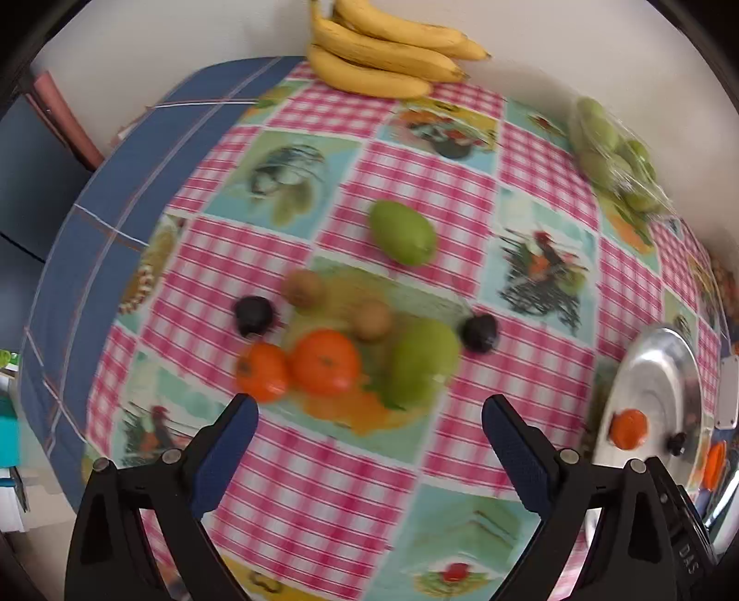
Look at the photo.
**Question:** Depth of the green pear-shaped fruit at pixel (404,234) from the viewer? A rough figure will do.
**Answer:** 17 cm.

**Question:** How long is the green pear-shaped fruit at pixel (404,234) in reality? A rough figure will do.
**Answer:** 5 cm.

